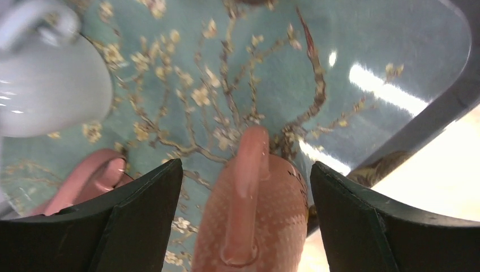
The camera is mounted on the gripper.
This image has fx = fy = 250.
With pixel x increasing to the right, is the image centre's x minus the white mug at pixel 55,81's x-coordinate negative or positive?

positive

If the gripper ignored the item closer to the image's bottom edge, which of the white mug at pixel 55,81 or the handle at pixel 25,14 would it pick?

the handle

